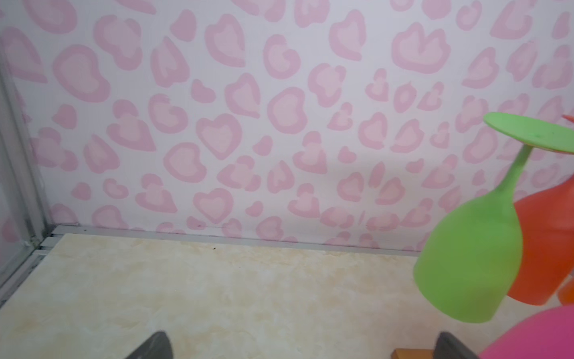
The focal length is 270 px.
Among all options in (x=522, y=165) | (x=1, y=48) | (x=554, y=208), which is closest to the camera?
(x=522, y=165)

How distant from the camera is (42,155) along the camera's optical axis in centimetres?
45.2

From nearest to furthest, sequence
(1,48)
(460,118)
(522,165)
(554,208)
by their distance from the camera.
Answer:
(522,165)
(554,208)
(1,48)
(460,118)

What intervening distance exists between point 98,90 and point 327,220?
0.440 m

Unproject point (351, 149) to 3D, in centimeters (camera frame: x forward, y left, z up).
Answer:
(49.7, -12.1, 5.2)

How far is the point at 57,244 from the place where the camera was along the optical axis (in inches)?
17.66

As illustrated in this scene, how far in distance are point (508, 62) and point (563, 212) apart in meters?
0.323

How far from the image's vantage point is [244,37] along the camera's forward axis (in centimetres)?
40.4

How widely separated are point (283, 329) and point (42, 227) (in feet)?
1.459

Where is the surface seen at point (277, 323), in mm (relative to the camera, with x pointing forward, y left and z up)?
(392, 14, -201)

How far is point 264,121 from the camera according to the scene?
45.9cm

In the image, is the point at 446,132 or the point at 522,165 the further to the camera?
the point at 446,132

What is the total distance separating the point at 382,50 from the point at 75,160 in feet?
1.715

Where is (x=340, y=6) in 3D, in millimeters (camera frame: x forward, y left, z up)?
(399, -79, 233)

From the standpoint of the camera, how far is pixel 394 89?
0.457 m

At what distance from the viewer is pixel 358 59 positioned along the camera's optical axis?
43.1cm

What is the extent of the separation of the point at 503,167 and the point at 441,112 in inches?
8.07

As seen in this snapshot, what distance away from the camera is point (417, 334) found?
415 mm

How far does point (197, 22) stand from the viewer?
39.1 centimetres

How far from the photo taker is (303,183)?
51.7 cm

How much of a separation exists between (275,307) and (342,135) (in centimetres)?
29.5

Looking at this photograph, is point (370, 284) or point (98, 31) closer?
point (98, 31)

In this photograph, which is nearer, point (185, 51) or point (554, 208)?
point (554, 208)
